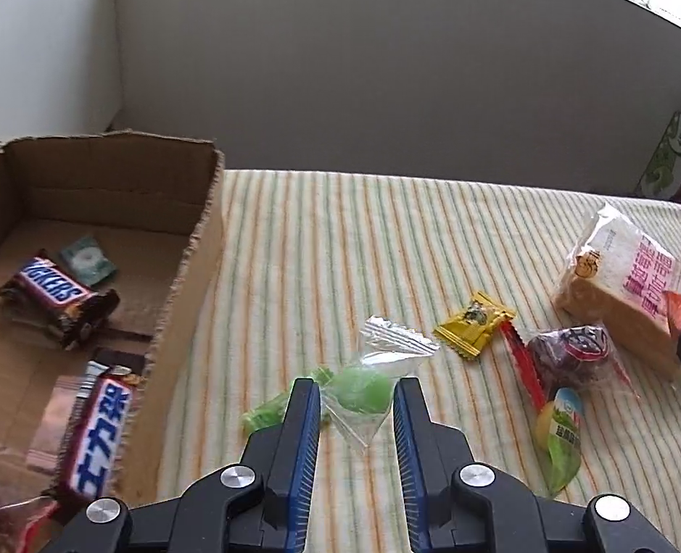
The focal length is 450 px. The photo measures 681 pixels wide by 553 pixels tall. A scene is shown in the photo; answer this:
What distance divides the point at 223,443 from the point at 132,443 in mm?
66

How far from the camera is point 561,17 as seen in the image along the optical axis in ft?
1.94

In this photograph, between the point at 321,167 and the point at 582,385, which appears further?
the point at 321,167

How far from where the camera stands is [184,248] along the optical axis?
0.816 feet

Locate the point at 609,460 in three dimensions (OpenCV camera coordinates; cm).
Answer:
(13.9, 9.6, 18.6)

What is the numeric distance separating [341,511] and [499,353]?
121 millimetres

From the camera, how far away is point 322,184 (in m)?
0.31

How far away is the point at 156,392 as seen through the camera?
0.14m

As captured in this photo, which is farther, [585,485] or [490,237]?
[490,237]

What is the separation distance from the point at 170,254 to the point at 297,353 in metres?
0.10

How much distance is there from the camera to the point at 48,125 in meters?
0.40

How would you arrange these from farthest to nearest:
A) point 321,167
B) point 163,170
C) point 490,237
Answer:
point 321,167 → point 490,237 → point 163,170

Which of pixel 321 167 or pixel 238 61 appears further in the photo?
pixel 321 167

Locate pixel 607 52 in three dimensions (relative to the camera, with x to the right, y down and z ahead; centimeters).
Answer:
(48.5, -41.3, 63.5)

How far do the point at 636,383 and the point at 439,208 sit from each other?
0.18m

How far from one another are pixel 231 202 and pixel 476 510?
25.5 cm

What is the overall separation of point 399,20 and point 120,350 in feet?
2.02

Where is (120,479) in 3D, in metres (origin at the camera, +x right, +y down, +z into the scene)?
(-0.062, 0.057, 0.105)

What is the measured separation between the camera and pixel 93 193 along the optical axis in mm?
241

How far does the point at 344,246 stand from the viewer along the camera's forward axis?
271 millimetres

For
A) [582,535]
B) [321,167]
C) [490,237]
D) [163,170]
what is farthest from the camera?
[321,167]

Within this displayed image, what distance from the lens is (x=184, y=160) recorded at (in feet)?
0.75

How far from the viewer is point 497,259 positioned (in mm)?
282
